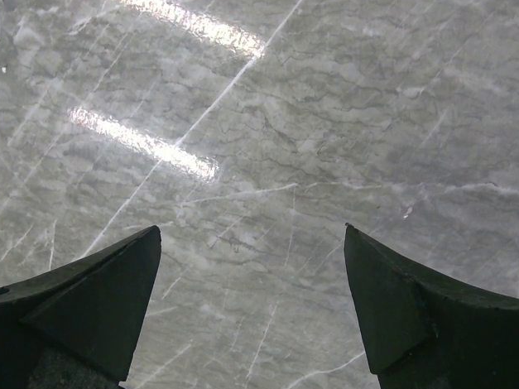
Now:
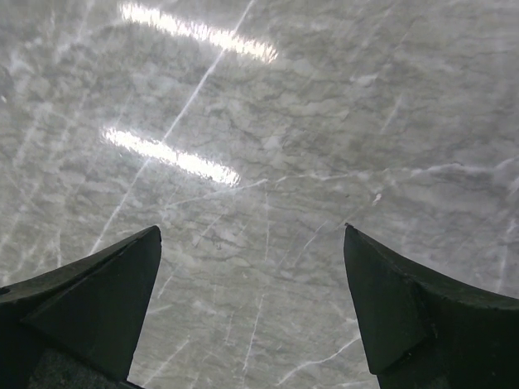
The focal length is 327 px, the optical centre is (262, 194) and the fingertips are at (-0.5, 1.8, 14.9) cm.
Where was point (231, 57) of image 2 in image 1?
[274, 53]
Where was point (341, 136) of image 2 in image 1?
[380, 146]
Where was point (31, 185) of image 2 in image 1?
[27, 169]
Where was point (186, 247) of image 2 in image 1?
[200, 247]
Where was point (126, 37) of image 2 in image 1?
[158, 18]
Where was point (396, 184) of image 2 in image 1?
[428, 198]
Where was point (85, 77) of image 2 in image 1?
[105, 55]
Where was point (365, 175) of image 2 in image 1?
[399, 188]
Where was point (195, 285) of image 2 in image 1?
[205, 288]
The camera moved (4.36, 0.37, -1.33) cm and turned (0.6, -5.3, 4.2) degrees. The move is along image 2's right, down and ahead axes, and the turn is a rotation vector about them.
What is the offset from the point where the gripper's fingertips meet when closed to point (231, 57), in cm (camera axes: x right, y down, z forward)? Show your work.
In image 1: (274, 53)
Lens distortion: small
With the camera's turn undone = (274, 53) rotated by (-0.6, 5.3, -4.2) degrees = (294, 55)
Parallax in x = 294 - 231 = 63 px
Pixels from centre = 294 - 262 = 32 px
Depth = (focal length · move right - pixels from centre · move ahead) / parallax = (327 · 4.36 - 32 · (-1.33)) / 63 = (1425.72 - (-42.56)) / 63 = 1468.28 / 63 = 23.3 cm
Right of the camera = (x - centre x) · depth / focal length = (231 - 262) · 23.3 / 327 = -2.2 cm
Down from the camera = (y - centre y) · depth / focal length = (57 - 194) · 23.3 / 327 = -9.8 cm
Offset = (right, down, depth) - fingertips = (-2.2, -9.8, 23.3) - (-0.5, 1.8, 14.9) = (-1.7, -11.6, 8.4) cm
Between the fingers? no
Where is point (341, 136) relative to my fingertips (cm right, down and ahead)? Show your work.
In image 1: (380, 146)
Lens distortion: small
With the camera's turn undone = (380, 146) rotated by (-0.6, 5.3, -4.2) degrees = (411, 138)
Parallax in x = 411 - 341 = 70 px
Pixels from centre = 411 - 262 = 149 px
Depth = (focal length · move right - pixels from centre · move ahead) / parallax = (327 · 4.36 - 149 · (-1.33)) / 70 = (1425.72 - (-198.17)) / 70 = 1623.89 / 70 = 23.2 cm
Right of the camera = (x - centre x) · depth / focal length = (341 - 262) · 23.2 / 327 = 5.6 cm
Down from the camera = (y - centre y) · depth / focal length = (136 - 194) · 23.2 / 327 = -4.1 cm
Offset = (right, down, depth) - fingertips = (5.6, -4.1, 23.2) - (-0.5, 1.8, 14.9) = (6.1, -5.9, 8.3) cm
Between the fingers? no
